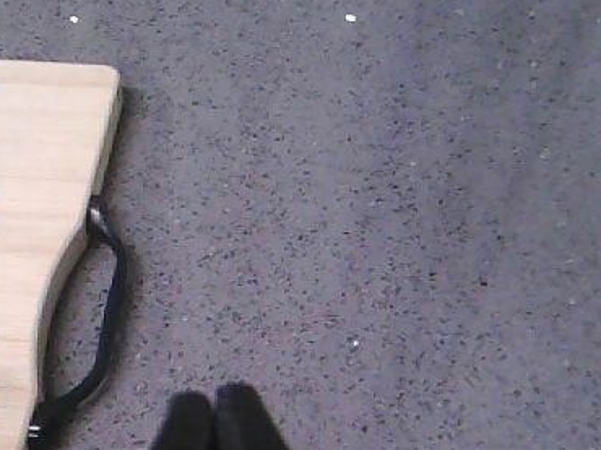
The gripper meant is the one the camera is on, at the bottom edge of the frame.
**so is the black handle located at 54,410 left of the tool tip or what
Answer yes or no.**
yes

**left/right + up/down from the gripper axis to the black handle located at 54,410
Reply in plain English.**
The alignment correction needed for the black handle located at 54,410 in the gripper's own frame is 57 mm to the left and 85 mm down.

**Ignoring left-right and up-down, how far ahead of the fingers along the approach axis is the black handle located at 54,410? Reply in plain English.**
Measured along the approach axis, the fingertips are short of the black handle located at 54,410 by 141 mm.

